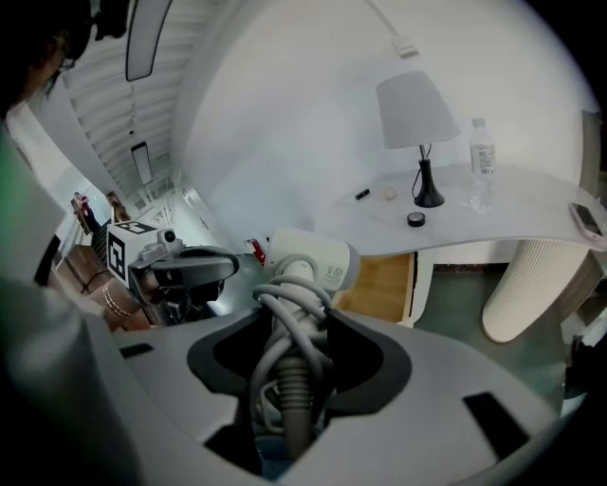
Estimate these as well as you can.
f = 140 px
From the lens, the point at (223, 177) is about 5.0 feet away.
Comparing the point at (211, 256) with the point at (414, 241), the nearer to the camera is the point at (211, 256).
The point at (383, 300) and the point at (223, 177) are 6.2 feet apart.
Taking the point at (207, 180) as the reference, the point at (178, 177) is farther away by 1.7 feet.
